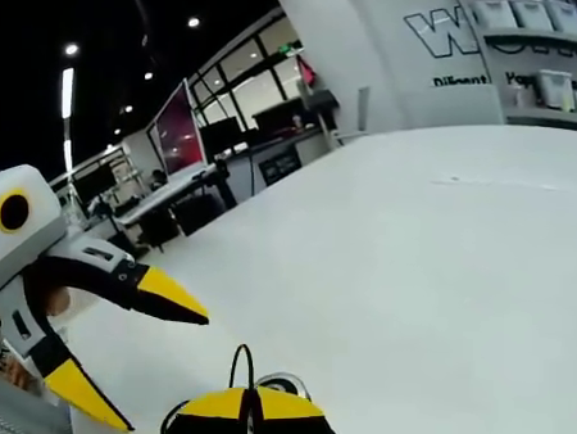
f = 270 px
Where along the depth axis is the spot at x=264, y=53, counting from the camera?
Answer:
332 centimetres
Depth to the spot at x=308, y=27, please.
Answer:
218 centimetres
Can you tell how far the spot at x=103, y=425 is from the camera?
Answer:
14 centimetres
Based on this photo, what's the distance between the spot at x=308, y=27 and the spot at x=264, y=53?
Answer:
133 centimetres
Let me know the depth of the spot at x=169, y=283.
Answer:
15 centimetres
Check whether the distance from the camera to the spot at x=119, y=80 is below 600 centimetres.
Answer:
yes
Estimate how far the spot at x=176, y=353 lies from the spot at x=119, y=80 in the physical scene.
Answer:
403 centimetres
